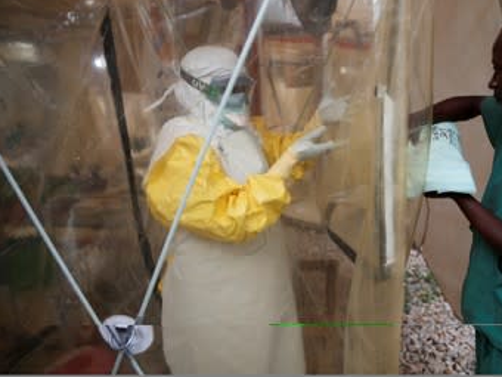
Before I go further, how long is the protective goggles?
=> 0.19 m
